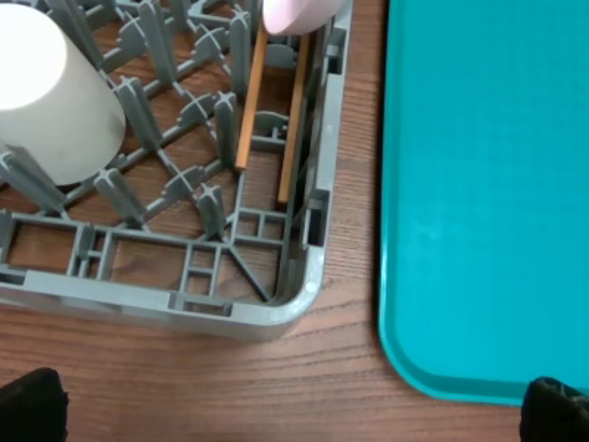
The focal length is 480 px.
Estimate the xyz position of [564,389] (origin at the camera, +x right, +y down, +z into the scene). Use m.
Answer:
(0.048, 0.030, 0.084)

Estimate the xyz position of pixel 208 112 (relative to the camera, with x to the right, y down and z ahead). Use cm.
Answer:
(-6.1, -7.7, 34.1)

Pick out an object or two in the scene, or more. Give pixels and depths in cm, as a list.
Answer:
- grey dish rack [208,270]: 31.3 cm
- big teal serving tray [560,167]: 37.0 cm
- white cup [22,86]: 22.4 cm

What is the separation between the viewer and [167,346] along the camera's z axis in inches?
12.28

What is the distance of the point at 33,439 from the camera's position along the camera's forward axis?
0.08 meters

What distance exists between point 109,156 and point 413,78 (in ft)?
0.76

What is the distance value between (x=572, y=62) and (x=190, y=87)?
31.2 cm

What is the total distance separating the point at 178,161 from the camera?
1.120 ft

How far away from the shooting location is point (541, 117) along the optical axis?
0.38 m

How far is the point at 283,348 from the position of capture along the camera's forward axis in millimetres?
318

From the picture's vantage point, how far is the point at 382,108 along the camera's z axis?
1.211 ft

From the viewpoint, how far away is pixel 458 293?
0.34 meters

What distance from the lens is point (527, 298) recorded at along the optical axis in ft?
1.12

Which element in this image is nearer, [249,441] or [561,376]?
[249,441]

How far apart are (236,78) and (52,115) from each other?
0.417 feet

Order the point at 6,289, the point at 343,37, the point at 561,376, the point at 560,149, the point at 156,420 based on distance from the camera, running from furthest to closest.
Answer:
the point at 560,149 > the point at 561,376 > the point at 156,420 > the point at 343,37 > the point at 6,289

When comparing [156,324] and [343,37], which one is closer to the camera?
[343,37]

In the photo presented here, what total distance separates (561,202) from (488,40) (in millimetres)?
144
